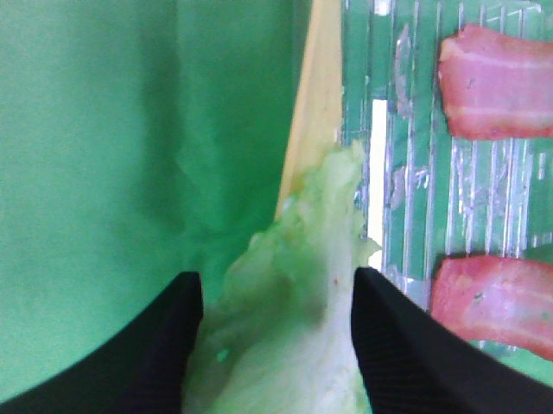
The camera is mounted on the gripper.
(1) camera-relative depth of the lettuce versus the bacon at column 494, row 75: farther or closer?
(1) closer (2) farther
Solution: (1)
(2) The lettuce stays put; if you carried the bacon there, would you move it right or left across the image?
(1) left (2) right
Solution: (1)
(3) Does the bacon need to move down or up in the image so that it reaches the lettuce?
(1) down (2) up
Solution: (1)
